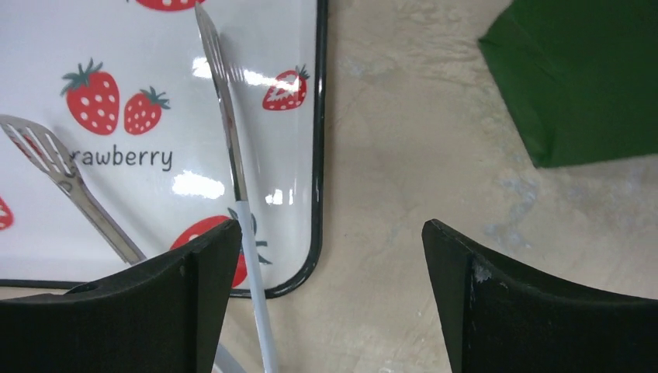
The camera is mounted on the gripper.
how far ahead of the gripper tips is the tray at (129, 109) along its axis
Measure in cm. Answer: About 14.3 centimetres
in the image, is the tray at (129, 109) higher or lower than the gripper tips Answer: Higher
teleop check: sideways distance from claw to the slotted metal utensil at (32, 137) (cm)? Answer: Left: 23.5 centimetres
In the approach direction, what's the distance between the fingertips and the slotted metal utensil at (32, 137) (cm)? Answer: About 11.3 centimetres
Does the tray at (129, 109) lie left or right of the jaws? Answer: Left
